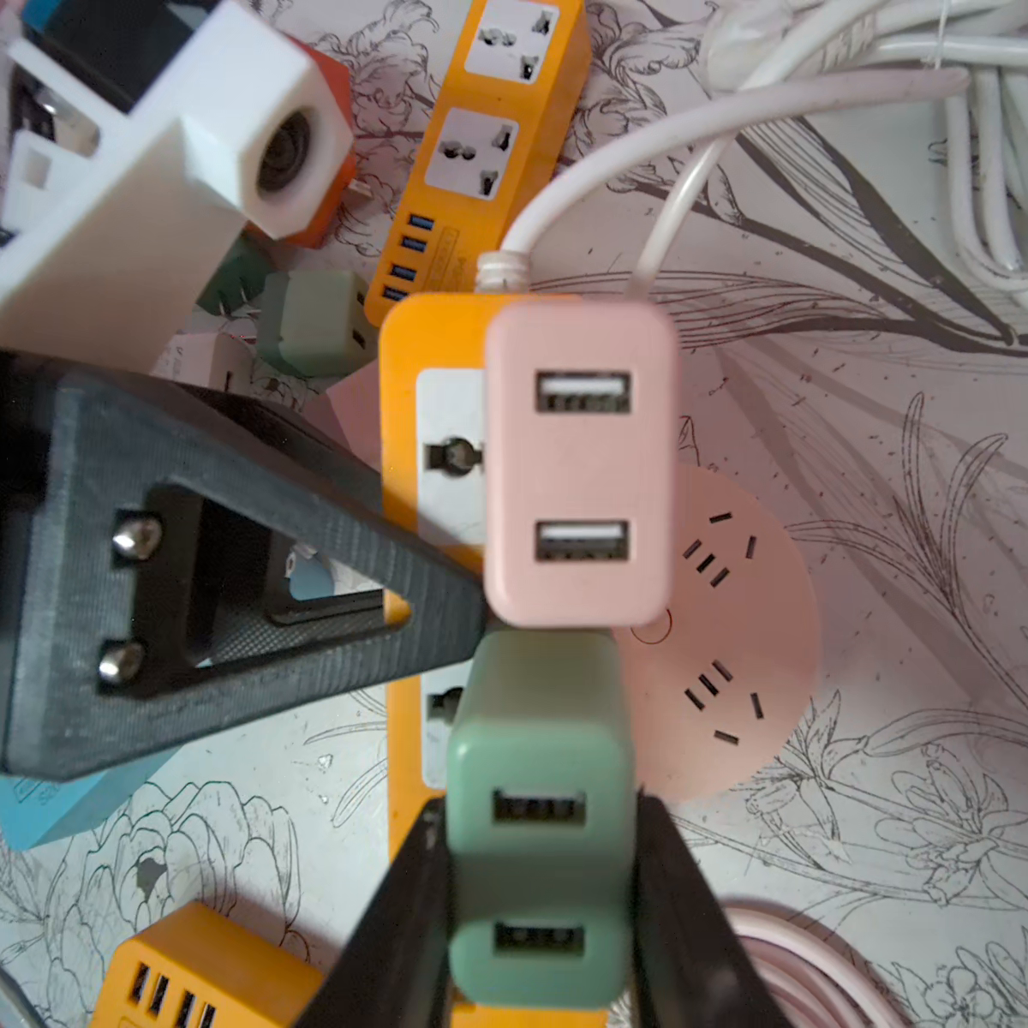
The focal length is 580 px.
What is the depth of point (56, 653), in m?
0.090
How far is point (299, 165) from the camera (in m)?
0.122
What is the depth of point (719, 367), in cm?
24.1
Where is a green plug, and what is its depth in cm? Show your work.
Pixel: (540, 751)
Edges: (446, 818), (634, 820)
Span in the image = sqrt((634 - 446)^2 + (820 - 818)^2) = 188 px
Real span: about 2.6 cm
Depth = focal length * real span / span in the image = 580 * 2.6 / 188 = 8.0 cm
